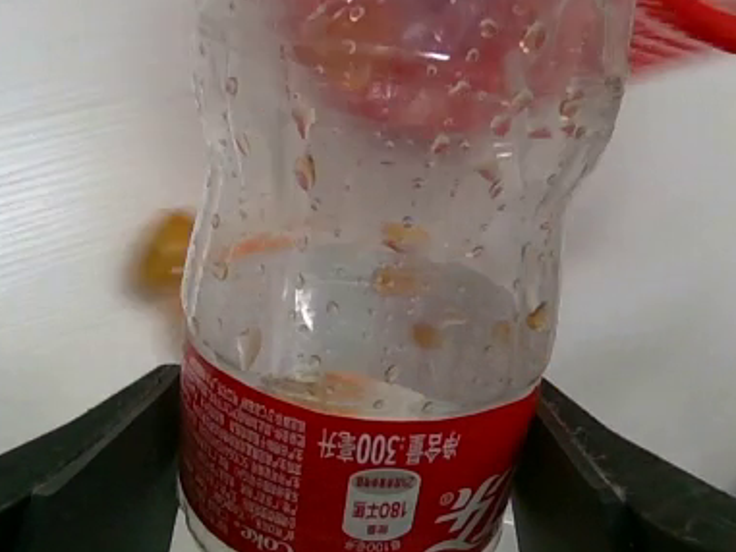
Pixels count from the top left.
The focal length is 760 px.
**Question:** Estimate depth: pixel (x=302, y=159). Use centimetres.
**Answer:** 11 cm

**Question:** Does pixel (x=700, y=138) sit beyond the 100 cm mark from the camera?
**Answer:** no

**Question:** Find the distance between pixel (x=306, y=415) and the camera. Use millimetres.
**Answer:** 101 mm

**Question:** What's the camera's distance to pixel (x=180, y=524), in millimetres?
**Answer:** 347 mm

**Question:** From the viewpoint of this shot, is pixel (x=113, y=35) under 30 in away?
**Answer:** yes

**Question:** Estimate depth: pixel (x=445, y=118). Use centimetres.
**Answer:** 10 cm

